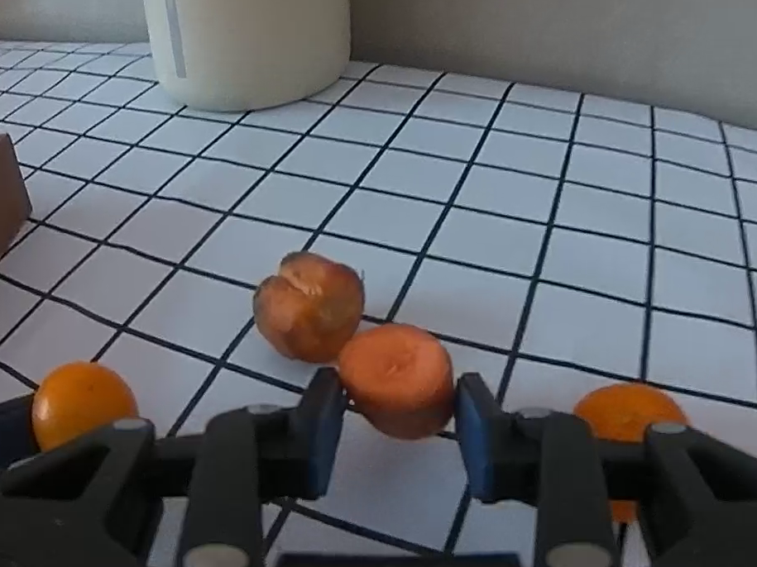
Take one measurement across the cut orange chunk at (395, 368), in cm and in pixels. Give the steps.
True span: about 2.9 cm
Edges: (381, 325), (419, 439)
Span in pixels = sqrt((419 - 381)^2 + (439 - 325)^2) = 120 px
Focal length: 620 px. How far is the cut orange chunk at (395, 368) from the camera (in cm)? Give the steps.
Depth = focal length * true span / span in pixels = 620 * 2.9 / 120 = 15.0 cm
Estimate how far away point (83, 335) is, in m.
0.217
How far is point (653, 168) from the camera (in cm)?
31.0
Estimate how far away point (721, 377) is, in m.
0.198
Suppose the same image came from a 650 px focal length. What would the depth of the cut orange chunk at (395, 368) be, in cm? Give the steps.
Depth = focal length * true span / span in pixels = 650 * 2.9 / 120 = 15.7 cm
